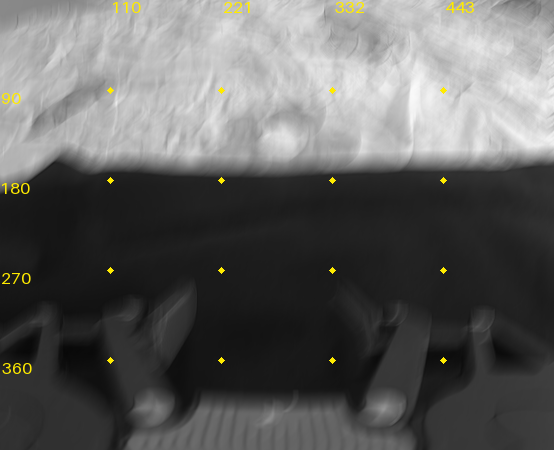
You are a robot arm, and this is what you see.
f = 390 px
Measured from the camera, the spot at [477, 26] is 53.0 centimeters away.
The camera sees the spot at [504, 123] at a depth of 30.3 centimeters.
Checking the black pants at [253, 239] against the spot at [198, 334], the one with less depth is the spot at [198, 334].
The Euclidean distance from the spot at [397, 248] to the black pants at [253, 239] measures 7.4 centimeters.
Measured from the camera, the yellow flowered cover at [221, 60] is 37.3 centimeters away.
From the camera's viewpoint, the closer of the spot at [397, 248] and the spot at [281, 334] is the spot at [281, 334].
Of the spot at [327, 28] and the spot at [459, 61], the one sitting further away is the spot at [327, 28].
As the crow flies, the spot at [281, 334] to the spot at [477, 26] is 61.9 centimeters.
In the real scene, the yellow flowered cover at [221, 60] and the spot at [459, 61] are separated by 27.5 centimeters, point to point.
